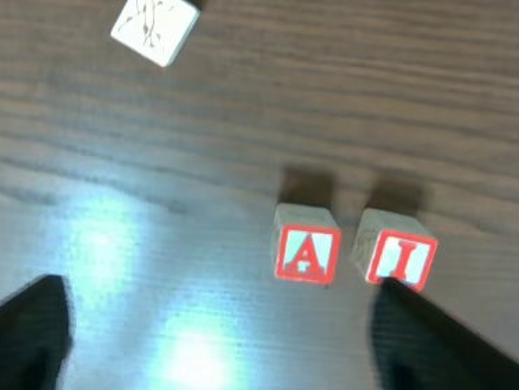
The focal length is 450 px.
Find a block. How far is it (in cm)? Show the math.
Location: (155, 21)
Edges: (125, 4), (184, 39)
Size in the image = √((184 − 125)² + (39 − 4)²) = 69 px
True size ≈ 3.1 cm
Depth = focal length × true size ÷ size in the image = 450 × 3.1 ÷ 69 = 20.2 cm
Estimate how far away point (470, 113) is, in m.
0.240
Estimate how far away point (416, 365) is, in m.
0.073
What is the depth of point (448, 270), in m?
0.259
